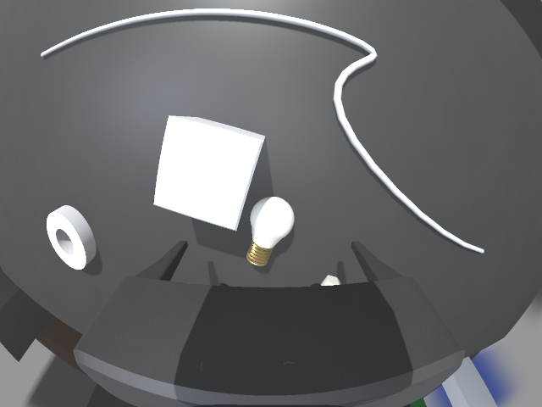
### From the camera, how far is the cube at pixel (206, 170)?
10.1 centimeters

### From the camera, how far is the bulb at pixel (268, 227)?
13.3 centimeters

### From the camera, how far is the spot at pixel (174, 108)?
13.3 centimeters

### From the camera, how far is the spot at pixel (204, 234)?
16.8 centimeters

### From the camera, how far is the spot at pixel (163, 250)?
17.4 centimeters

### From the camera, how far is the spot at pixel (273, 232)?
13.4 centimeters

